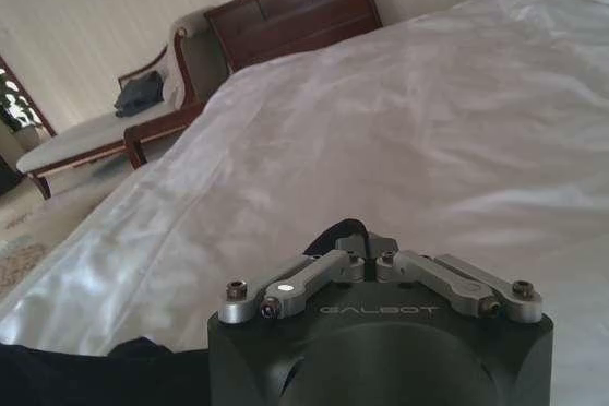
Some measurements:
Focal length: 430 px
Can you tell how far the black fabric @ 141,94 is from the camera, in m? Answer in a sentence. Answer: Looking through the camera, the black fabric @ 141,94 is about 3.22 meters away.
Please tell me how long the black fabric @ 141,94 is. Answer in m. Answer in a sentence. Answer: The span of the black fabric @ 141,94 along its longest direction is 0.41 meters.
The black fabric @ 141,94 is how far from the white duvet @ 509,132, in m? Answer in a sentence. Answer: The distance separating the white duvet @ 509,132 and the black fabric @ 141,94 is roughly 3.19 meters.
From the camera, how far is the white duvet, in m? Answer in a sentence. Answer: The range from the camera to the white duvet is 0.59 meters.
